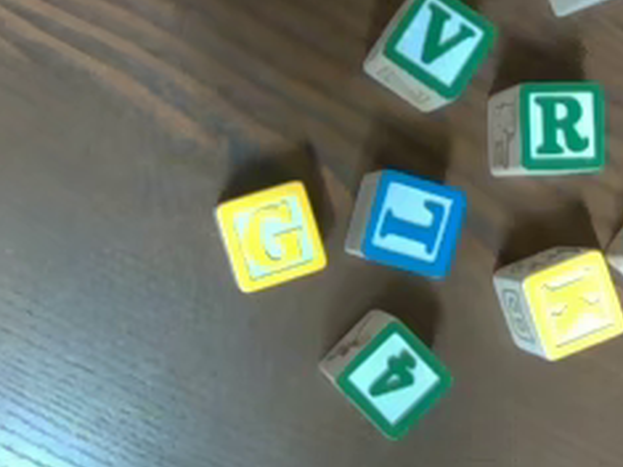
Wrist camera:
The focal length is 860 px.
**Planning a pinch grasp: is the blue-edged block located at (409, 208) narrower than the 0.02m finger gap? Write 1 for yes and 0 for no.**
0

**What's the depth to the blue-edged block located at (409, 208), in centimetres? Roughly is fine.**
29

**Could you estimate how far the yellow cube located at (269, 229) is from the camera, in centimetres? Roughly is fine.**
28

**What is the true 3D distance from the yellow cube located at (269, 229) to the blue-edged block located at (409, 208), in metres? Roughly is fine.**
0.05

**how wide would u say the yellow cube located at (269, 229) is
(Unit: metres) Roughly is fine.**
0.03

